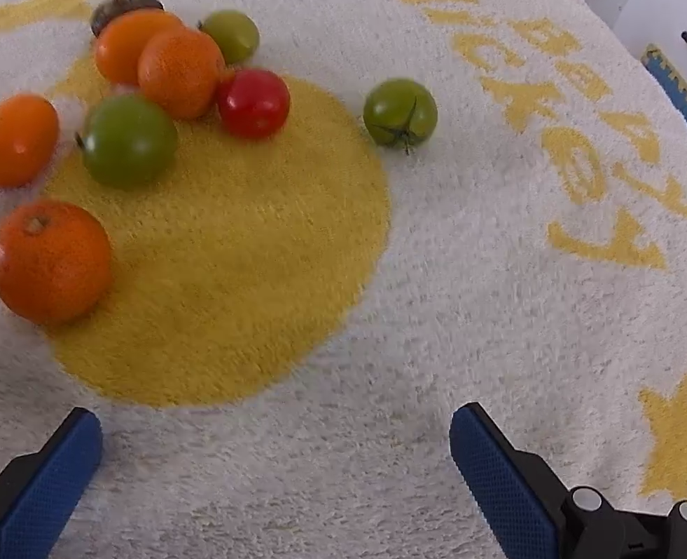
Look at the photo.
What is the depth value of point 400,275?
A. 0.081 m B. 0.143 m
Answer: B
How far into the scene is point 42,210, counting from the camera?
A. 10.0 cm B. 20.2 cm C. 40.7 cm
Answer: A
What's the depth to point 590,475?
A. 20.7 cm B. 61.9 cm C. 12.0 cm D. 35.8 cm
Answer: C
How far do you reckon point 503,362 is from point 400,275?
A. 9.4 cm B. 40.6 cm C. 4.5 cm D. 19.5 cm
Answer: C
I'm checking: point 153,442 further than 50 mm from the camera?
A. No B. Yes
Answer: B
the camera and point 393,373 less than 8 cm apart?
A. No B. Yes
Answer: A
